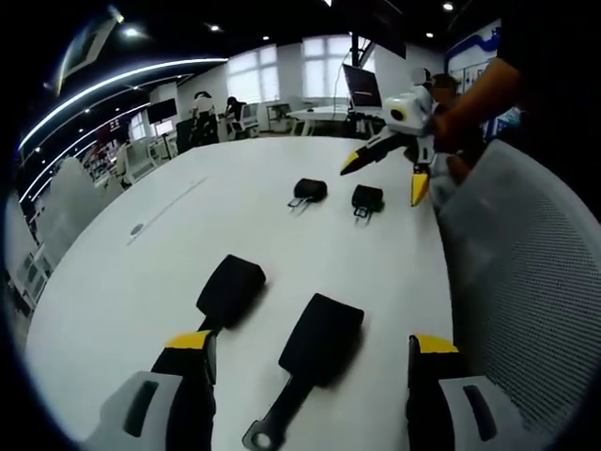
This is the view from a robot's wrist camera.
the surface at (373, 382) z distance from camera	0.130 metres.
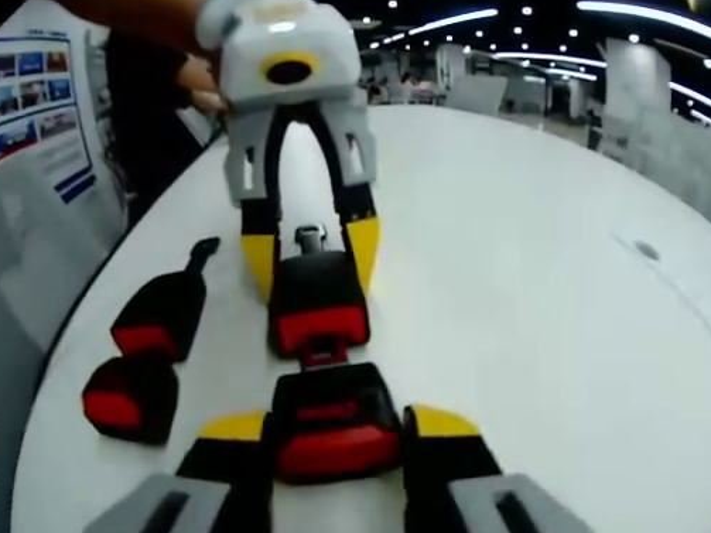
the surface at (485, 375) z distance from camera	0.138 metres.
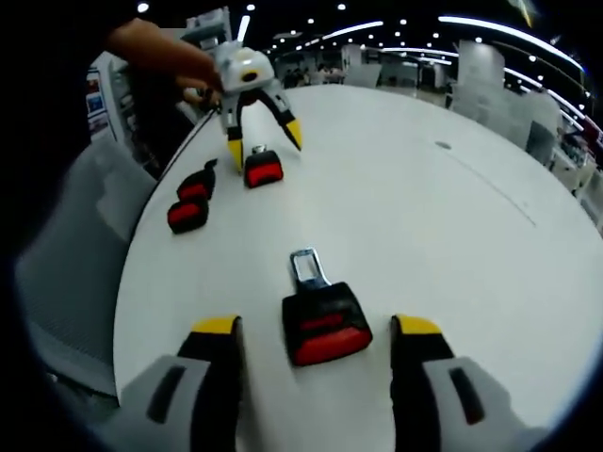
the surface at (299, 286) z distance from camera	0.134 metres.
